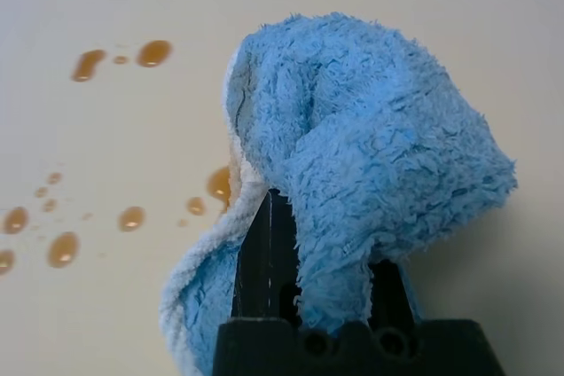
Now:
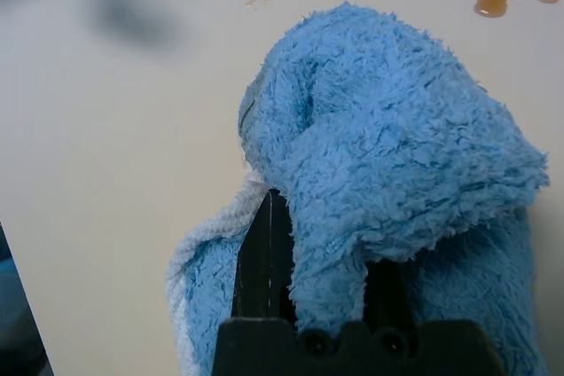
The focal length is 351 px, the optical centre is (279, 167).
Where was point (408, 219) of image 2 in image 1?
moved
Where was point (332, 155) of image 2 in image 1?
moved
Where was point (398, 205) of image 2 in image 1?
moved
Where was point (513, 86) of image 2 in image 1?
[120, 139]
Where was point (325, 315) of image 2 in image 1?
moved
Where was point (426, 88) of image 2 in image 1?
moved
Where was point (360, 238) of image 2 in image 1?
moved
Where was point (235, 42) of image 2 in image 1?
out of view
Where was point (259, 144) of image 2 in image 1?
moved
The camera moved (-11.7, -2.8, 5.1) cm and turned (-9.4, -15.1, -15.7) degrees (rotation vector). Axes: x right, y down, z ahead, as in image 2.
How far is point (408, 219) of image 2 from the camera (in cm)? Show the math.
Match in image 1: it moved, so can't triangulate
Estimated depth ≈ 7.6 cm
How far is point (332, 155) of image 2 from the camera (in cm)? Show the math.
Match in image 1: it moved, so can't triangulate
Estimated depth ≈ 8.5 cm
